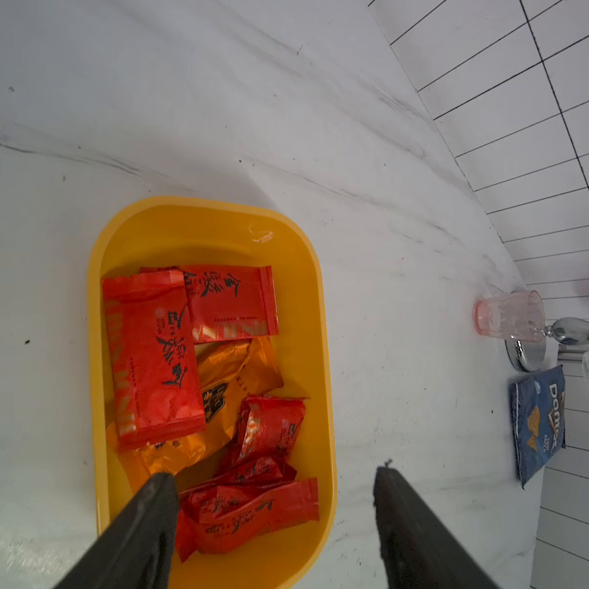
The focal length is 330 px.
pointing line of jaws within 0.05 m of the red sachet at (159, 403)
(A) Yes
(B) No

B

Along the approach axis only, how far from the fingertips to the red tea bag at (287, 506)?
(A) 0.08 m
(B) 0.13 m

A

How much more forward travel do the fingers need to be level with the chip bag at (238, 369)?
(A) 0.14 m
(B) 0.07 m

A

From the wrist camera view, is the red tea bag at (287, 506) on the gripper's left side?
(A) Yes
(B) No

B

In the direction the gripper is pointing, how far off is the red sachet at (159, 403)?
(A) 0.35 m
(B) 0.18 m
(C) 0.09 m

C

